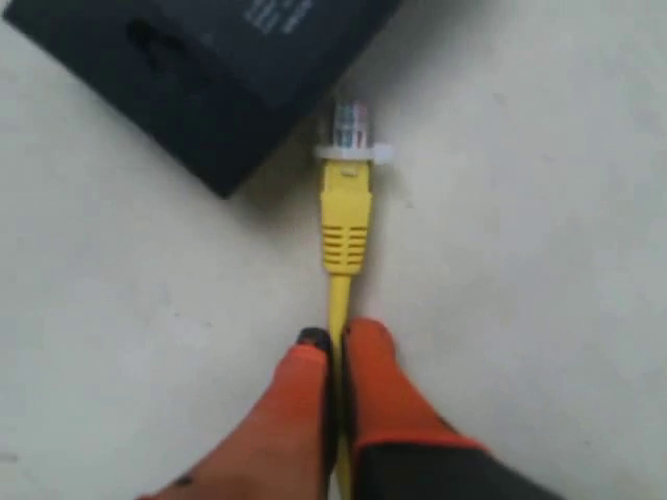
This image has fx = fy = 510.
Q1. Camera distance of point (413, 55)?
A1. Point (413, 55) sits about 0.120 m away.

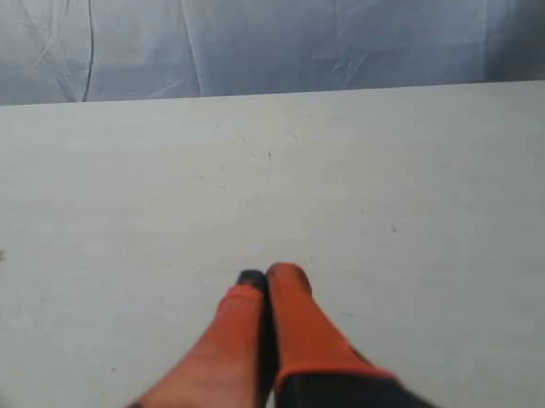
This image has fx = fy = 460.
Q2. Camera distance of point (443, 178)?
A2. Point (443, 178) sits about 0.462 m away.

